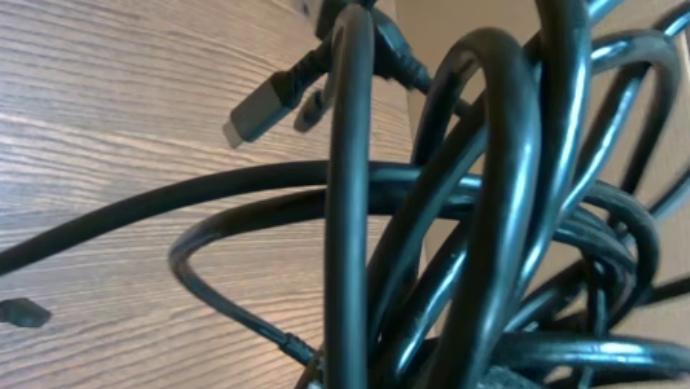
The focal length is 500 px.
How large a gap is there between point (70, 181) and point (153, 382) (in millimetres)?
185

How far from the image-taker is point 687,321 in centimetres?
60.0

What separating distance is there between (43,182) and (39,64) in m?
0.097

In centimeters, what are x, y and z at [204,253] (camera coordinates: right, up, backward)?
(-13.8, -5.9, -50.8)

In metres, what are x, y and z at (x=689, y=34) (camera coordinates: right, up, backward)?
(0.446, 0.207, -0.619)

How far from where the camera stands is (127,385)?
0.428 m

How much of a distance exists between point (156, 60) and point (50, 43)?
0.096 meters

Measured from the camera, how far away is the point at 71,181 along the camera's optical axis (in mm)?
424

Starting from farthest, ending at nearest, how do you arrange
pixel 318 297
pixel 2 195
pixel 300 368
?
pixel 318 297
pixel 300 368
pixel 2 195

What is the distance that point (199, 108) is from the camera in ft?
1.764

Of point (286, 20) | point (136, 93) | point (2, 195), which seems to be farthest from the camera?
point (286, 20)

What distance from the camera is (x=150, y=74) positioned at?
1.636ft

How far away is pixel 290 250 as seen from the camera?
604 mm

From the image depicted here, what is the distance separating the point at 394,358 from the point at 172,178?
17.91 inches

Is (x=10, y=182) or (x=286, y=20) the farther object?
(x=286, y=20)

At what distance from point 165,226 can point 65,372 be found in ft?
0.478

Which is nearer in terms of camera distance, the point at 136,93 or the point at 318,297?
the point at 136,93

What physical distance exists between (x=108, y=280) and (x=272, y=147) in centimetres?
24.5

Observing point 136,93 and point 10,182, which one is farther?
point 136,93

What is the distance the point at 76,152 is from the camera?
431 mm

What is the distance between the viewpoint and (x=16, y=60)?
1.338 ft

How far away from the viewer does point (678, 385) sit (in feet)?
1.978

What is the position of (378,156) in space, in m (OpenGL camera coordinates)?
(0.055, 0.059, -0.789)
